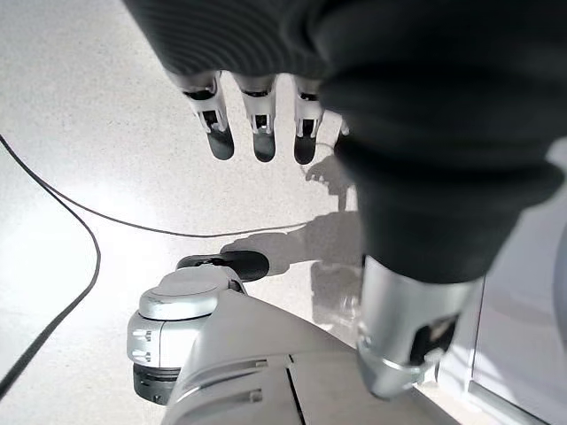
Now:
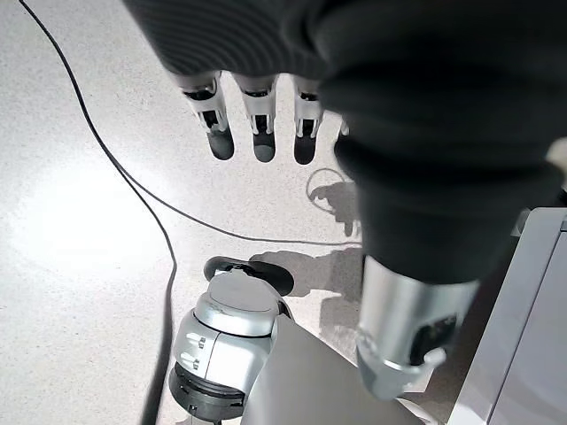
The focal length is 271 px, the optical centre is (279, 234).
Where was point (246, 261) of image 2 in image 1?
[216, 254]
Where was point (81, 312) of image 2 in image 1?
[67, 346]
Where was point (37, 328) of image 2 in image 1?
[28, 373]
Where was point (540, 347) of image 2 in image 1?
[504, 259]
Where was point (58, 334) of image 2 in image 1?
[50, 373]
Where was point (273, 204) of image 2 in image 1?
[228, 192]
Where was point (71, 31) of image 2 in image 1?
out of view
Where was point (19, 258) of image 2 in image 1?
out of view
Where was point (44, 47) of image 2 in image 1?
out of view
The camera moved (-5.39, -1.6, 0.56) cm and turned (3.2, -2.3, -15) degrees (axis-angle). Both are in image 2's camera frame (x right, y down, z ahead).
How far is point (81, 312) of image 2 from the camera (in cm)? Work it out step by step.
In image 1: (67, 346)
Lens distortion: small
Without the rotation = (67, 346) rotated by (-3.2, 2.3, 15) degrees = (57, 303)
Parallax in x = 57 - 81 = -24 px
Pixels from centre = 57 - 279 = -222 px
Depth = (focal length * move right - pixels from centre * move ahead) / parallax = (271 * (-5.39) - (-222) * 0.56) / (-24) = (-1460.69 - (-124.32)) / (-24) = -1336.37 / (-24) = 55.7 cm
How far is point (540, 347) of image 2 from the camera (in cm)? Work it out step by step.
In image 1: (504, 259)
Lens distortion: small
Without the rotation = (504, 259) rotated by (-3.2, 2.3, 15) degrees = (509, 337)
Parallax in x = 509 - 540 = -31 px
Pixels from centre = 509 - 279 = 230 px
Depth = (focal length * move right - pixels from centre * move ahead) / parallax = (271 * (-5.39) - 230 * 0.56) / (-31) = (-1460.69 - 128.8) / (-31) = -1589.49 / (-31) = 51.3 cm
